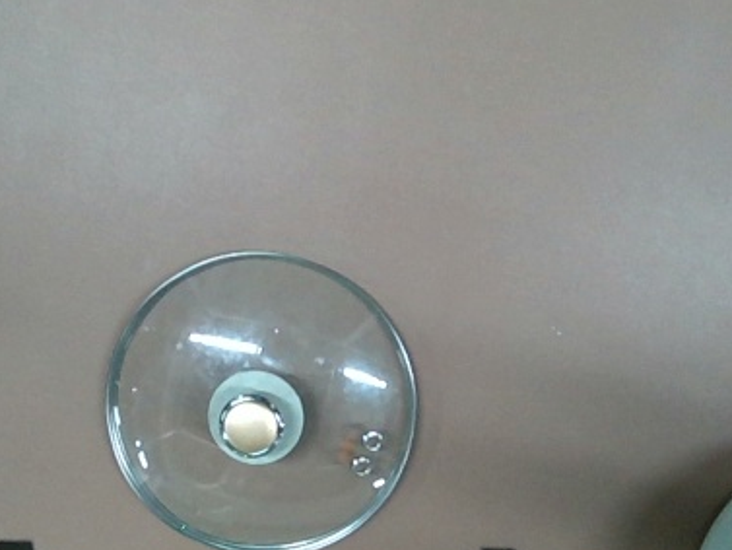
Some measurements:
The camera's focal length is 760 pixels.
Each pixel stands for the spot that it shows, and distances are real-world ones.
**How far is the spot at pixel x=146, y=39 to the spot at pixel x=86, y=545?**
Approximately 15.7 in.

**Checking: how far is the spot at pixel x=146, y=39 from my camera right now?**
Approximately 21.9 in.

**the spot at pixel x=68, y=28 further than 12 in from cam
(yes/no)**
Yes.

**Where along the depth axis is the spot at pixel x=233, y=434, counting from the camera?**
Approximately 20.4 in.

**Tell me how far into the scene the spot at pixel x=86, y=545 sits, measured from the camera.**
Approximately 23.0 in.

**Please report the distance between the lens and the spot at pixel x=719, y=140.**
Approximately 22.4 in.

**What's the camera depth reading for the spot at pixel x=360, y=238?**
Approximately 22.4 in.

